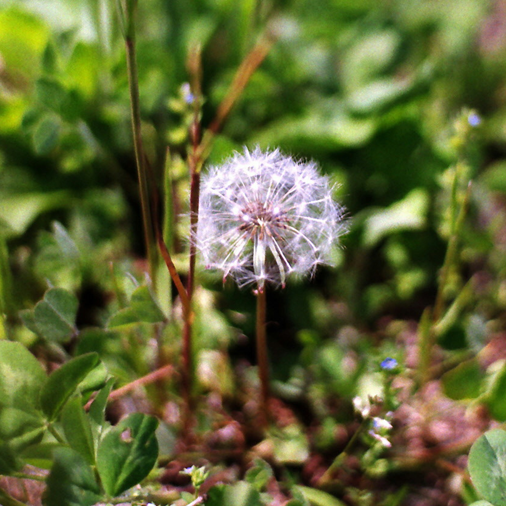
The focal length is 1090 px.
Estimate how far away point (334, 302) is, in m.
0.385
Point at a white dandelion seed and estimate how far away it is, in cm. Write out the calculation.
Position in the image: (266, 218)
Edge pixels: (199, 219), (343, 217)
Apparent size = sqrt((343 - 199)^2 + (219 - 217)^2) = 144 px
Physical size: about 3.9 cm
Distance from the camera = focal length * physical size / apparent size = 1090 * 3.9 / 144 = 29.5 cm
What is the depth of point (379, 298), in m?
0.381
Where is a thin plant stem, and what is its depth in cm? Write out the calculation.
Position in the image: (262, 354)
Edge pixels: (261, 281), (265, 426)
Apparent size = sqrt((265 - 261)^2 + (426 - 281)^2) = 145 px
Physical size: about 4.2 cm
Distance from the camera = focal length * physical size / apparent size = 1090 * 4.2 / 145 = 31.6 cm
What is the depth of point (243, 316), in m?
0.351
